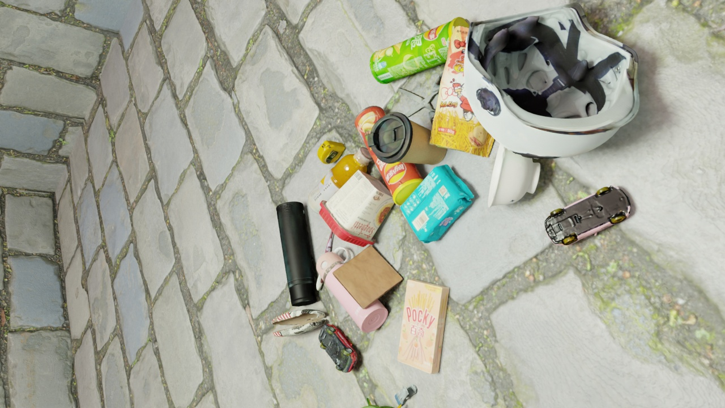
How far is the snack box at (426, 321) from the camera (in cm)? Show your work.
Opposite edges: (429, 283), (418, 369)
Actual size parallel to the image plane ≈ 16.1 cm
Size in the image = √((429 − 418)² + (369 − 283)²) = 87 px
Focal length ≈ 520 px
Distance = focal length × actual size / size in the image = 520 × 16.1 / 87 = 96.2 cm
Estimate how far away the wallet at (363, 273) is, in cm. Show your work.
Opposite edges: (348, 292), (387, 260)
Actual size parallel to the image plane ≈ 10.2 cm
Size in the image = √((387 − 348)² + (292 − 260)²) = 50 px
Distance = focal length × actual size / size in the image = 520 × 10.2 / 50 = 106.1 cm
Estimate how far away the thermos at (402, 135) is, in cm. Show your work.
Opposite edges: (376, 122), (441, 161)
Actual size parallel to the image plane ≈ 14.0 cm
Size in the image = √((441 − 376)² + (161 − 122)²) = 76 px
Distance = focal length × actual size / size in the image = 520 × 14.0 / 76 = 95.8 cm
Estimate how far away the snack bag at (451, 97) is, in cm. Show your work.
Opposite edges: (468, 27), (447, 148)
Actual size parallel to the image plane ≈ 21.2 cm
Size in the image = √((468 − 447)² + (148 − 27)²) = 123 px
Distance = focal length × actual size / size in the image = 520 × 21.2 / 123 = 89.6 cm
